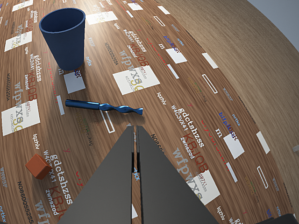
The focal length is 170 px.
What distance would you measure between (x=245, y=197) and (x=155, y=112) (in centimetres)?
22.9

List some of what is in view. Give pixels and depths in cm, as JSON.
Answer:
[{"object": "cup", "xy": [66, 40], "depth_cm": 22.5}, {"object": "block", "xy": [38, 167], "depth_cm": 18.9}]

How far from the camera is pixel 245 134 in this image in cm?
31.2

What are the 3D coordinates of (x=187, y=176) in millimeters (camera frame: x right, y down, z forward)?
(60, 101, 252)

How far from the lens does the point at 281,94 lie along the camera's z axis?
1.768 m

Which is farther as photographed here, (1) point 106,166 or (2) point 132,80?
(2) point 132,80

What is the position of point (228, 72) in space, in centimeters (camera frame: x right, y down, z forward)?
(85.2, -41.2, 167.2)

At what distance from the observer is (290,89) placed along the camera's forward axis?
1910mm

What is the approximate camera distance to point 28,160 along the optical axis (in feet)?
0.687

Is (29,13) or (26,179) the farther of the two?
(29,13)

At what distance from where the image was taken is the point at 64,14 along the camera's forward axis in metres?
0.245

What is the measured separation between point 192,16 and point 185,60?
217.3 cm

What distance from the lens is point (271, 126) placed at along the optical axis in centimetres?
147.6

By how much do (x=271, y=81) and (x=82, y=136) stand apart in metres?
2.366

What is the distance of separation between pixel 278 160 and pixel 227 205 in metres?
1.602

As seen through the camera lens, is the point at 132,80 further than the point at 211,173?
Yes

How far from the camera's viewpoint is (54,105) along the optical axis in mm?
260

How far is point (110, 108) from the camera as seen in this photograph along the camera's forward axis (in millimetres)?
270
